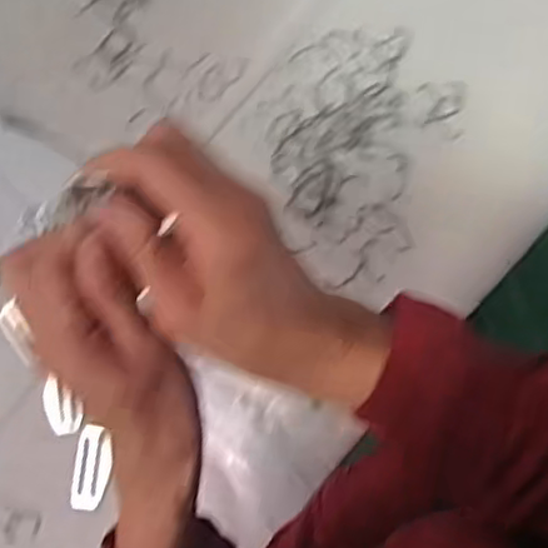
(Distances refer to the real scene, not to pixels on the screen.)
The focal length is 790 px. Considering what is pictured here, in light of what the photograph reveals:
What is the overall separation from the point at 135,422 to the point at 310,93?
40.4 centimetres

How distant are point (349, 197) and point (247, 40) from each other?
165 millimetres

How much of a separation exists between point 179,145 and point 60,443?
42.6cm

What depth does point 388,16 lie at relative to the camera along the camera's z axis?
25.78 inches

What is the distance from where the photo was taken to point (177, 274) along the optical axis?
30.8 cm

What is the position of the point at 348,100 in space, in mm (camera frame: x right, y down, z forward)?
(64, -149, 665)

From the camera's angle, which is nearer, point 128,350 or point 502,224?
point 128,350

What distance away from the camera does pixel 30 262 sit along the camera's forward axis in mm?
339

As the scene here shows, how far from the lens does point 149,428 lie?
0.344 metres

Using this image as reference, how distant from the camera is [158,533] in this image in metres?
0.363

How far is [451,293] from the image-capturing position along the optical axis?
633 millimetres

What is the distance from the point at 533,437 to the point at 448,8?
1.410ft

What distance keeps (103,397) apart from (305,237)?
343 mm

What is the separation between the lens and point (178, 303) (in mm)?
311

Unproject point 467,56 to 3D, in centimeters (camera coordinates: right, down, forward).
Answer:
(16.1, -18.1, 64.3)

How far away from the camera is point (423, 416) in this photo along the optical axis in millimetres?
322

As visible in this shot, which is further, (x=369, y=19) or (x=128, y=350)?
(x=369, y=19)

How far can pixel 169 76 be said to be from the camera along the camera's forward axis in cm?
68.2

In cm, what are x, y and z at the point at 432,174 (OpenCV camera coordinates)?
(13.1, -8.3, 64.6)

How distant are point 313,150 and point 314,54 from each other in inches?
3.38

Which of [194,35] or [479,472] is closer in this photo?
[479,472]
